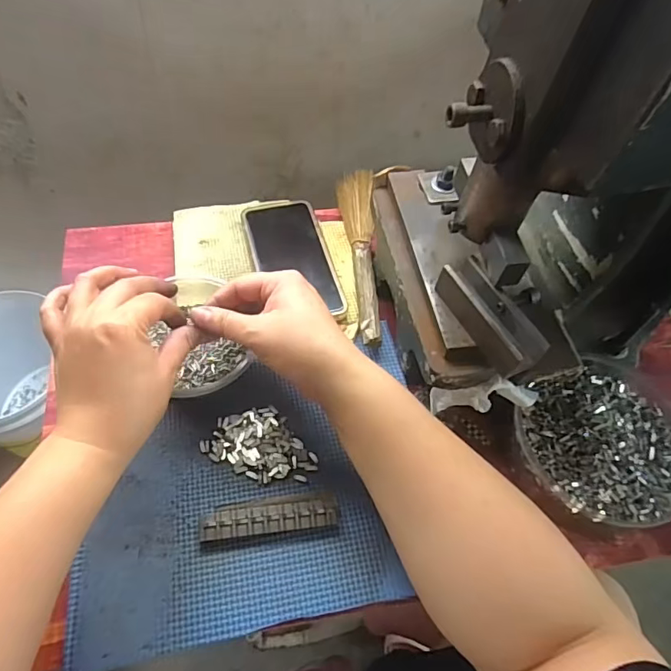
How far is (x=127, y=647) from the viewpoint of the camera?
0.31m

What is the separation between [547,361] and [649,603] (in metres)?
1.16

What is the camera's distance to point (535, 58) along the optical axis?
0.27 metres

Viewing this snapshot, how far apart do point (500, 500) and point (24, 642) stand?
10.97 inches

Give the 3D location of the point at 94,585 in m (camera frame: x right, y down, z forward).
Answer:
(-0.169, 0.175, 0.333)

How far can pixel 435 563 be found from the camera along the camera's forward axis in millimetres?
309

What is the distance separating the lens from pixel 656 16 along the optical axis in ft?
0.70

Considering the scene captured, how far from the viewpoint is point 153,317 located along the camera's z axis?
0.32 m

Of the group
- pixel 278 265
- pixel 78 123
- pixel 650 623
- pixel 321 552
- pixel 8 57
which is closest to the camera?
pixel 321 552

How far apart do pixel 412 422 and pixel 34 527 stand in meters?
0.22

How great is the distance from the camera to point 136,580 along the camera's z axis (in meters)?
0.34

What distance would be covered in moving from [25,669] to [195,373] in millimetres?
215

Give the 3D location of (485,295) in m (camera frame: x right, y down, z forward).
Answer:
(0.112, -0.030, 0.379)

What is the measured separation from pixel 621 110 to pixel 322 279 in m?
0.29

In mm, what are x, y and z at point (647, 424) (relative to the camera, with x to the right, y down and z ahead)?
(251, 72, 415)

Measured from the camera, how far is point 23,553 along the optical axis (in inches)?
9.67

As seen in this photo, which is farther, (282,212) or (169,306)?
(282,212)

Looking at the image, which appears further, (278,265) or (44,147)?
(44,147)

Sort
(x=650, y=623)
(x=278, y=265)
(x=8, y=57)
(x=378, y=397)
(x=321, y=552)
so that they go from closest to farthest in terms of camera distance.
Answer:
(x=378, y=397)
(x=321, y=552)
(x=278, y=265)
(x=8, y=57)
(x=650, y=623)

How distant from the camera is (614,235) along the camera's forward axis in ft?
1.23

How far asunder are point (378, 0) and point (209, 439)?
18.69 inches

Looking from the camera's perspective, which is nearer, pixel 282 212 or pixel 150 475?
pixel 150 475

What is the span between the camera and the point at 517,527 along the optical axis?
302mm
